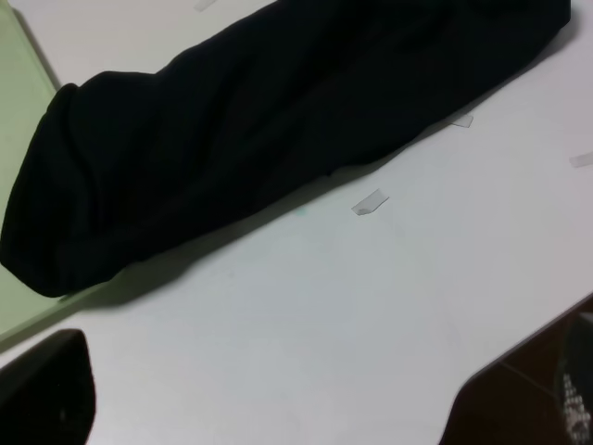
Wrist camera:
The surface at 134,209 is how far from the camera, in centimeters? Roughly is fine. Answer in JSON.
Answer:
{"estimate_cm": 36}
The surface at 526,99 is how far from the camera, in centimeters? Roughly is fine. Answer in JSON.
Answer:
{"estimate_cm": 45}
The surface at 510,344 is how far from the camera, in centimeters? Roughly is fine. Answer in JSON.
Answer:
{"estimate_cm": 35}
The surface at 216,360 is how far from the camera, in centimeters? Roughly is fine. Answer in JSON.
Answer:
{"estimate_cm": 36}
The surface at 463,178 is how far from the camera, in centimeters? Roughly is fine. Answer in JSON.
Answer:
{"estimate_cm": 42}
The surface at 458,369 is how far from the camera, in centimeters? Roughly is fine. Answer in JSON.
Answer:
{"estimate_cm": 34}
